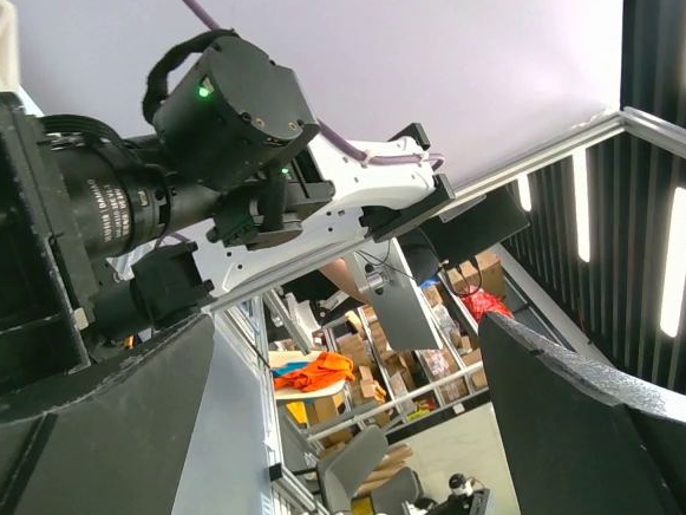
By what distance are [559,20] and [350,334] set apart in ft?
13.333

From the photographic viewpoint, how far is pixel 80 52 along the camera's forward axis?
0.657 metres

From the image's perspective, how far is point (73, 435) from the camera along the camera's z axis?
0.246 feet

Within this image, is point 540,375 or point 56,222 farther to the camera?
point 56,222

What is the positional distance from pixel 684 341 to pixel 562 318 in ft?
4.426

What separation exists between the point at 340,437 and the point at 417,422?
2.404 ft

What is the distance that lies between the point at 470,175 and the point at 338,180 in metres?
0.622

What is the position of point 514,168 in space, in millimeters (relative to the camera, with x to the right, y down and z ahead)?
(340, -177, 912)

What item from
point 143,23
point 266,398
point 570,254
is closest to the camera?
point 143,23

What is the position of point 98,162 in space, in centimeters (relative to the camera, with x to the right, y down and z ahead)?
(-11.7, -4.5, 22.2)

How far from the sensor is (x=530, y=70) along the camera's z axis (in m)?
0.827

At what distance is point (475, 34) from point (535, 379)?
2.613ft

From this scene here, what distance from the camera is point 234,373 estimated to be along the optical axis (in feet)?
2.942

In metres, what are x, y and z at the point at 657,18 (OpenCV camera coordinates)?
(1.498, -1.139, 2.181)

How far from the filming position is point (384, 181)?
1.367 ft

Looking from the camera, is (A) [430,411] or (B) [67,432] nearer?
(B) [67,432]

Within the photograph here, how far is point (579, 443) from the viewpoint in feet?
0.276

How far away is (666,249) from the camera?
2854mm

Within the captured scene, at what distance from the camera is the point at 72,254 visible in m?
0.181

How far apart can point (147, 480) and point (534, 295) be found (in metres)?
4.744

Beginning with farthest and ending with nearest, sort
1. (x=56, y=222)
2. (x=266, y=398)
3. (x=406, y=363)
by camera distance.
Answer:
1. (x=406, y=363)
2. (x=266, y=398)
3. (x=56, y=222)

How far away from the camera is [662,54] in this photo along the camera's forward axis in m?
2.235

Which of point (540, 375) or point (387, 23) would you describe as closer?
point (540, 375)
